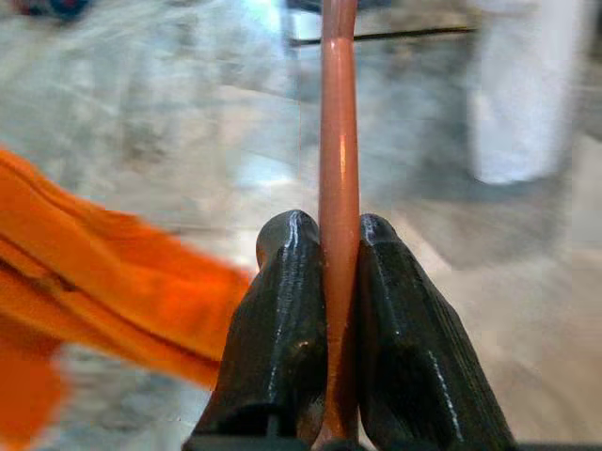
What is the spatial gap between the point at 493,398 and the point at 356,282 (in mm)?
30

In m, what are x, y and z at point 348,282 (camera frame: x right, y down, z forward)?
(0.010, 0.012, 0.076)

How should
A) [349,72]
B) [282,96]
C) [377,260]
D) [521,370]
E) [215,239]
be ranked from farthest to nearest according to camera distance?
[282,96]
[215,239]
[521,370]
[349,72]
[377,260]

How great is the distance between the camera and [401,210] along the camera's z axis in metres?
0.816

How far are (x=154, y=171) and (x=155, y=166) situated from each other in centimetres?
1.7

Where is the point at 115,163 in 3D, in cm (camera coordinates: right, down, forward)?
(-50.1, -15.8, 102.4)

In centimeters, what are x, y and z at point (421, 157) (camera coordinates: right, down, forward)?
(27.8, -14.8, 87.3)

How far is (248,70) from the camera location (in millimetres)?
1134

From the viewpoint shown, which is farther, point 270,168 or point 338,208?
point 270,168

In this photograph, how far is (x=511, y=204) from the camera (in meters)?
0.794

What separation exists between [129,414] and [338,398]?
81.5 centimetres

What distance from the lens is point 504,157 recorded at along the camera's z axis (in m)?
0.750

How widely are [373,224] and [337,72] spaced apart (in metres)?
0.041

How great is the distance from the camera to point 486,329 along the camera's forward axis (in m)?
0.678

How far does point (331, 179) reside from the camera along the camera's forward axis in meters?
0.086

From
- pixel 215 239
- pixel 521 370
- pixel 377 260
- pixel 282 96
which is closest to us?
pixel 377 260

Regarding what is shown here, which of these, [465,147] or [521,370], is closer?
[521,370]

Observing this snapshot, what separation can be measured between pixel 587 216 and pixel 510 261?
189 millimetres

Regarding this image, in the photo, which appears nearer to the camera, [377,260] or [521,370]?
[377,260]

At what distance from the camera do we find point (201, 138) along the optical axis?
40.05 inches

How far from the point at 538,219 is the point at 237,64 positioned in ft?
2.996

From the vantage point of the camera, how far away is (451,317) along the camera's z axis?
0.208 ft

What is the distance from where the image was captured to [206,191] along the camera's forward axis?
0.920 metres
